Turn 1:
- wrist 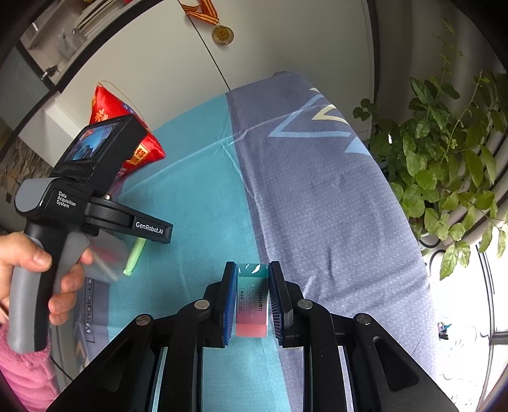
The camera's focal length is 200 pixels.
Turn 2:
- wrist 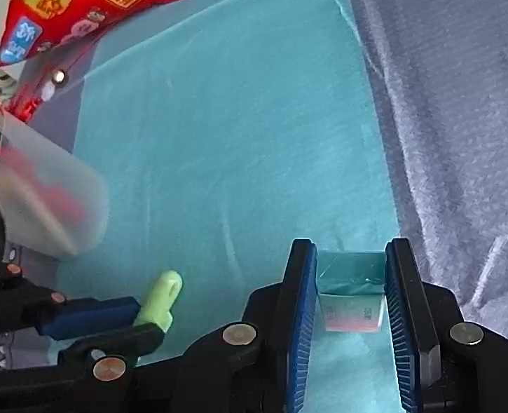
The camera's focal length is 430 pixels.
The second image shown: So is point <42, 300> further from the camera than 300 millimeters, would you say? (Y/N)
N
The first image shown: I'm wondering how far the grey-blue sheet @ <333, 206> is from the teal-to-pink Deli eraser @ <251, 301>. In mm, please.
Close to 121 millimeters.
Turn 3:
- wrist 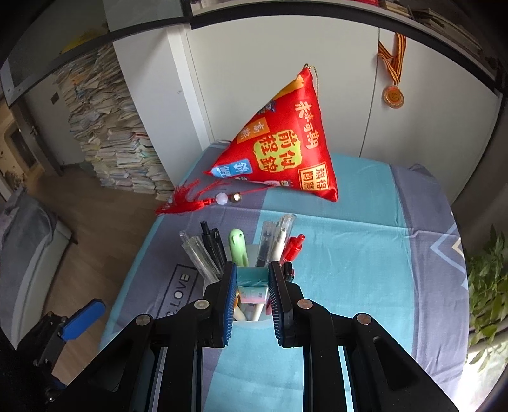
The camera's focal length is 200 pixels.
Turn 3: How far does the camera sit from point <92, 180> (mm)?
The camera is 1415 millimeters from point <92, 180>.
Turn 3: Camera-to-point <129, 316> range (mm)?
Point <129, 316> sits about 218 millimeters away.
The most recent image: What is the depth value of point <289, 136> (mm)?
240 millimeters from the camera.
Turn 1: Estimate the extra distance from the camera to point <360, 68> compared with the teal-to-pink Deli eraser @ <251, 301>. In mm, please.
Approximately 356 millimeters.
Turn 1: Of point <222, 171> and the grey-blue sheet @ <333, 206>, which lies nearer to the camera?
The grey-blue sheet @ <333, 206> sits closer.
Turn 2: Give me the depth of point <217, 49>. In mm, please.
Somewhere near 290 millimeters.
